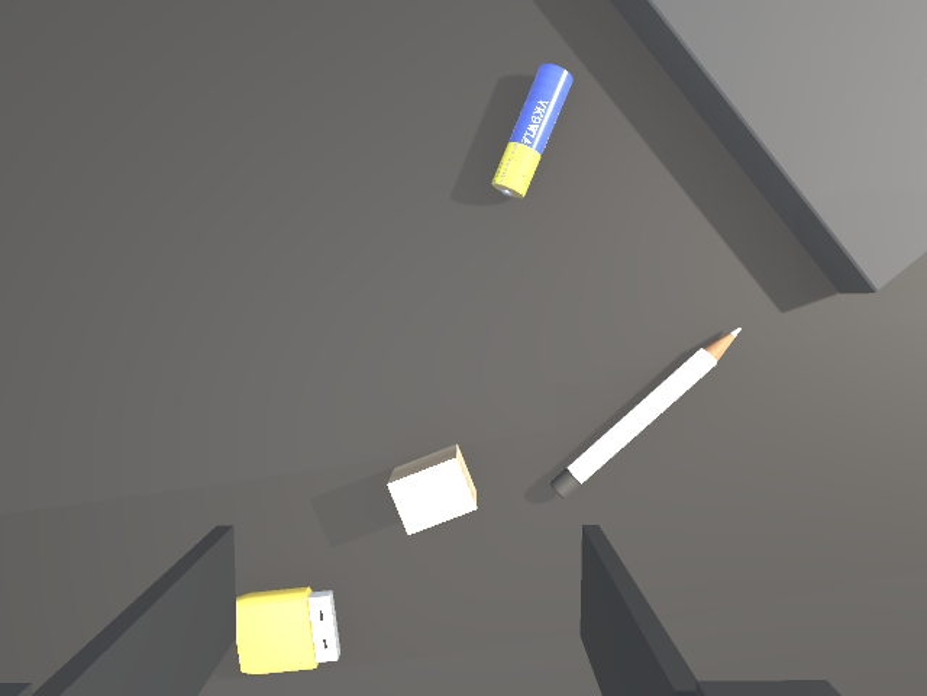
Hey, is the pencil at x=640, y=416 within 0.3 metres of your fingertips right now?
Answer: yep
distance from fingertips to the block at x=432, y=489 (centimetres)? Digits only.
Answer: 12.2
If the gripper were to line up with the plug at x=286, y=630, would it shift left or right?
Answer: left
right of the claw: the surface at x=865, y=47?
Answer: yep
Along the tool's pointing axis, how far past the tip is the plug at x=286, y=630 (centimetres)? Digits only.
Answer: 13.4
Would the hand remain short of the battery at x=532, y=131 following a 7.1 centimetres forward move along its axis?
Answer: yep
